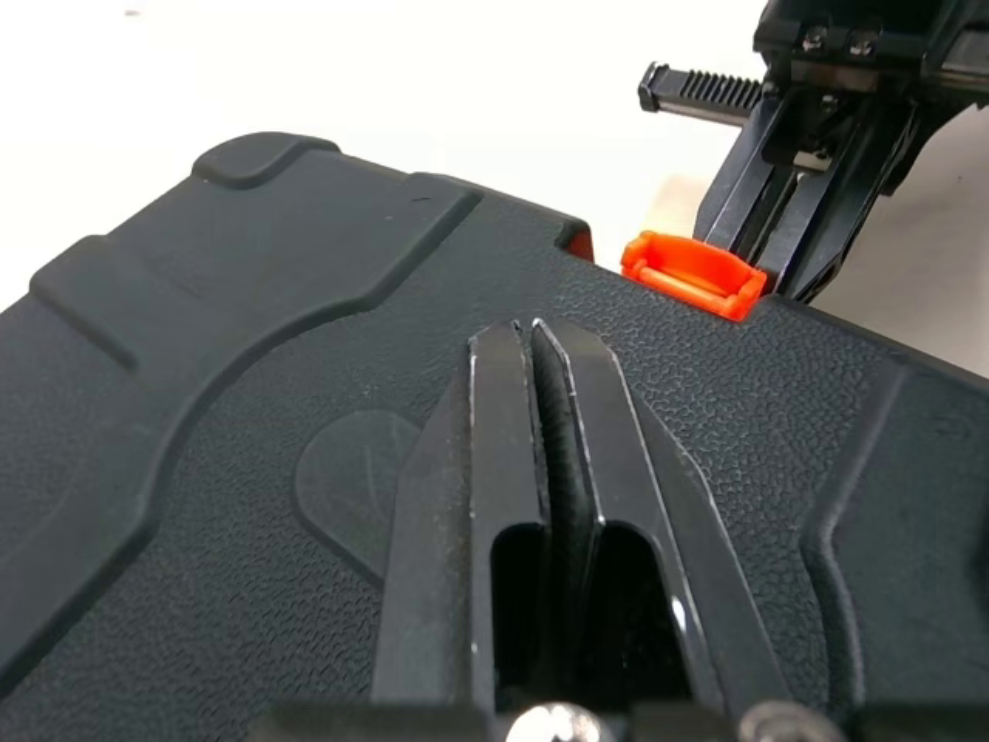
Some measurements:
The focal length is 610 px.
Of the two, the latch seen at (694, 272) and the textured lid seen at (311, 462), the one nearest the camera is the textured lid.
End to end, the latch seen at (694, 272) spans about 3.0 cm.
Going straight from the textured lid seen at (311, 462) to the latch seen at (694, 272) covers 8.6 cm.
